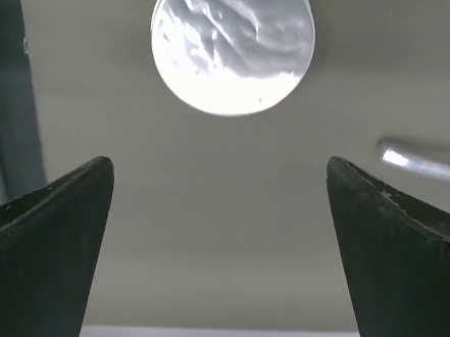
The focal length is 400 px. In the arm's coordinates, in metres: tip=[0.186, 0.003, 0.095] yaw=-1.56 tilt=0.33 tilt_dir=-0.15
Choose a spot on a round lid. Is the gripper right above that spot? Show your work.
Round lid: pixel (233, 33)
Spot straight below the gripper: (212, 81)
Offset right in the image ≈ 0.011 m
Offset up in the image ≈ 0.024 m
Image right, in the arm's axes = (cos(yaw), sin(yaw)) = (cos(-1.56), sin(-1.56)) = (0.011, -1.000)
Image up, in the arm's axes = (-sin(yaw), cos(yaw)) = (1.000, 0.011)
Move = offset right × image right + offset up × image up = 0.011 × (0.011, -1.000) + 0.024 × (1.000, 0.011) = (0.024, -0.011) m
Goal = tip + move = (0.186, 0.003) + (0.024, -0.011) = (0.210, -0.008) m
Distance to move = √(0.024² + (-0.011)²) = 0.026 m
Lined up (within 0.02 m)? 0.026 ≥ 0.02, so no
